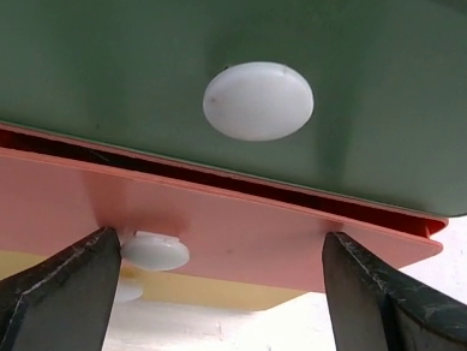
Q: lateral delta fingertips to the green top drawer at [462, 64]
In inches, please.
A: About 1.9 inches to the right, I think.
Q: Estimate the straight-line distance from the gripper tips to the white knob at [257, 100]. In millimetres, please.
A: Roughly 71 millimetres.
